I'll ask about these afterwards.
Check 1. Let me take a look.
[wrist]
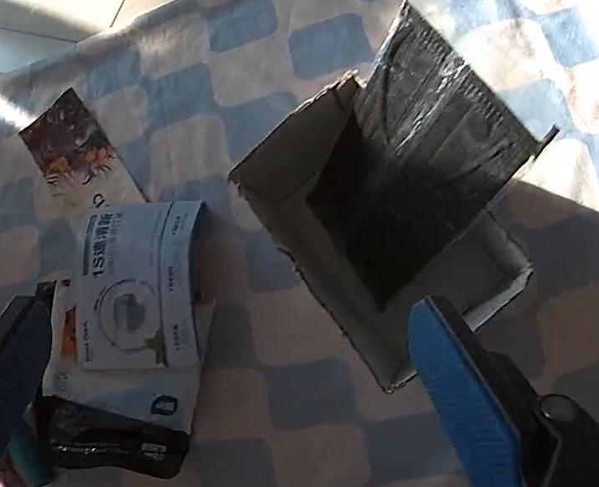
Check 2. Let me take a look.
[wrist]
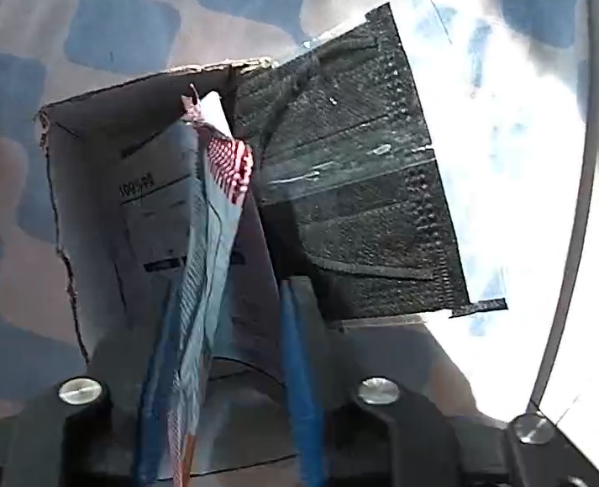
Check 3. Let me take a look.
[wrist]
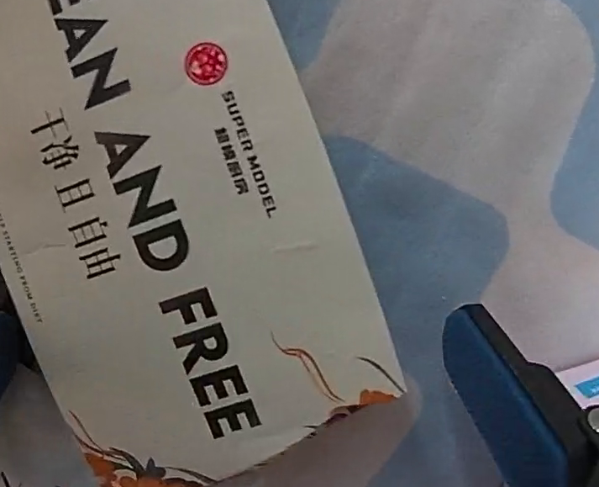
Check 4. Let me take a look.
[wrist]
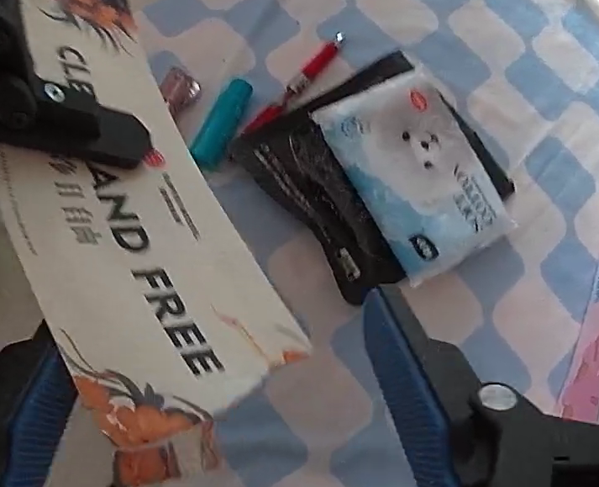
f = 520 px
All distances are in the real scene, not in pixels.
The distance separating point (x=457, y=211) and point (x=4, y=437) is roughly 352 millimeters.
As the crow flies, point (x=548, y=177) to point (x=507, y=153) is 43 millimeters.
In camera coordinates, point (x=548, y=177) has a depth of 408 millimeters.
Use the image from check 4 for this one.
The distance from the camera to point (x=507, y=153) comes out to 425 millimeters.
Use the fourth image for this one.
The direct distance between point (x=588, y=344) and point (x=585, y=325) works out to 16 millimeters.
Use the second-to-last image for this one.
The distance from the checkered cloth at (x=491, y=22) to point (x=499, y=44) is 6 millimeters.
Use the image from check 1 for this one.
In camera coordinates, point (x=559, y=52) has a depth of 306 millimeters.
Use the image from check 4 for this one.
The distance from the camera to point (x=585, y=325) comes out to 359 millimeters.
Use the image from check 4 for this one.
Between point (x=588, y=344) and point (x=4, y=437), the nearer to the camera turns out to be point (x=4, y=437).
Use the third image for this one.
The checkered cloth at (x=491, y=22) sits 114 millimeters from the camera.
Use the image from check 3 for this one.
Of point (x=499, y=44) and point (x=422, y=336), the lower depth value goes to point (x=499, y=44).
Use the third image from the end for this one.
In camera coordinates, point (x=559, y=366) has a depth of 264 millimeters.
